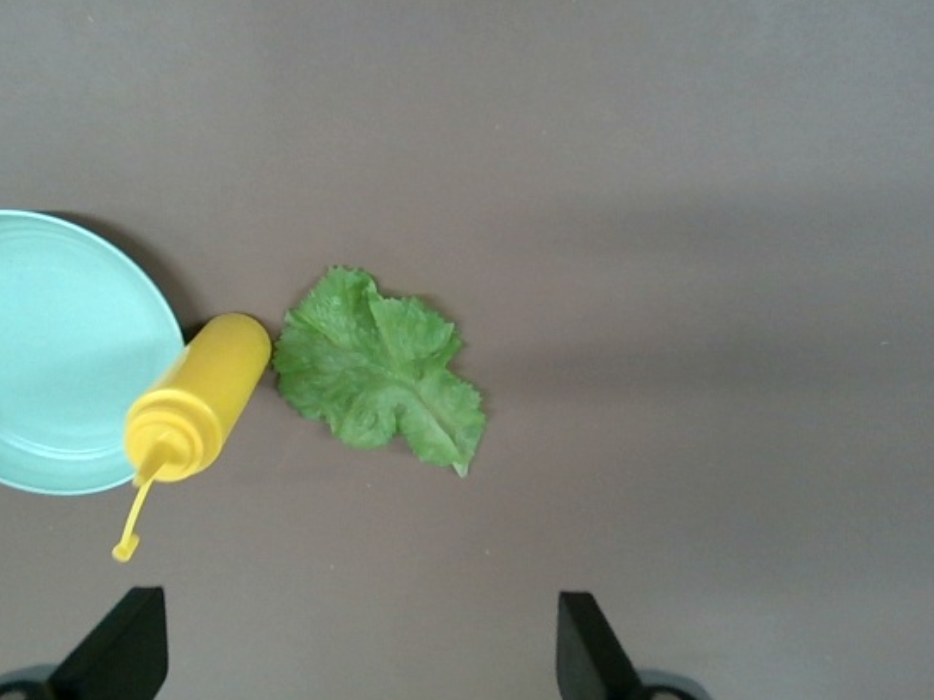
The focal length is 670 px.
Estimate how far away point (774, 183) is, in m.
0.409
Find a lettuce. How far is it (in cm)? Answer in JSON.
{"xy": [382, 370], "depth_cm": 45.2}
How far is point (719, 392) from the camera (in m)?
0.462
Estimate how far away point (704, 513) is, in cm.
49.8
